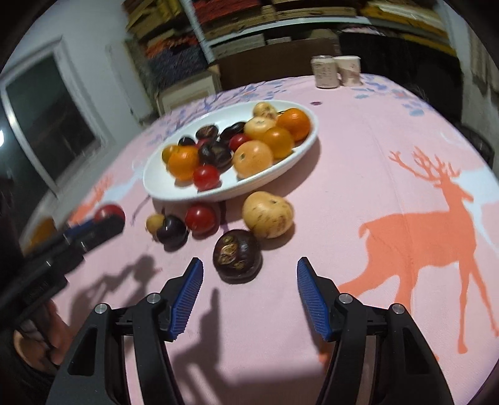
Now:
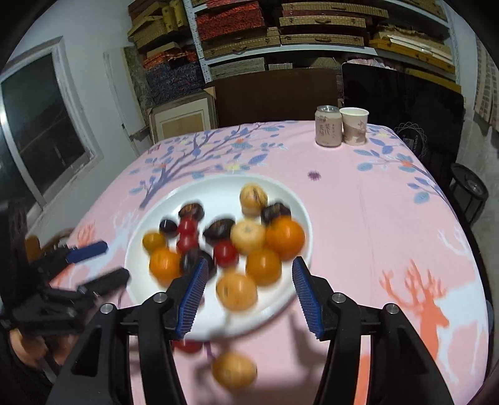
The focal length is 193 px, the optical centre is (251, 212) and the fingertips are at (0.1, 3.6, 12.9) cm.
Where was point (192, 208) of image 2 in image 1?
[208, 128]
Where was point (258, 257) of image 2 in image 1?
[270, 132]
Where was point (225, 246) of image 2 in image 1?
[239, 136]
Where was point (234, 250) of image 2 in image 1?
[247, 138]
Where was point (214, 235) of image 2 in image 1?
[229, 131]
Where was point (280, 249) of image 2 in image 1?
[289, 127]
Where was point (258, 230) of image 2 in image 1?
[269, 122]
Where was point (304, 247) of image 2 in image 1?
[311, 133]
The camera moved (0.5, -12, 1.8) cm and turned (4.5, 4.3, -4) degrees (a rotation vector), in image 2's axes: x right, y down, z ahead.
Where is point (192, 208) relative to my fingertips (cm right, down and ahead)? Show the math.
In image 1: (208, 128)
Lens distortion: too large to triangulate
Depth by eye ≈ 28.6 cm
Right of the camera ≈ -9.0 cm
Down from the camera ≈ -0.6 cm
From the fingertips = (right, down, depth) − fingertips = (-9.0, -0.6, 28.6) − (0.1, 3.6, 12.9) = (-9.1, -4.2, 15.7) cm
Between the fingers? no
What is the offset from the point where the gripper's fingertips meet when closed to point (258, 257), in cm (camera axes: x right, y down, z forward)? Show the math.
In image 1: (270, 132)
Lens distortion: too large to triangulate
Depth by eye ≈ 19.2 cm
Right of the camera = (x − centre x) × depth ÷ focal length = (258 − 251) × 19.2 ÷ 193 = 0.7 cm
Down from the camera = (y − centre y) × depth ÷ focal length = (257 − 212) × 19.2 ÷ 193 = 4.5 cm
From the fingertips = (right, down, depth) − fingertips = (0.7, 4.5, 19.2) − (0.1, 3.6, 12.9) = (0.6, 0.9, 6.3) cm
Between the fingers? no
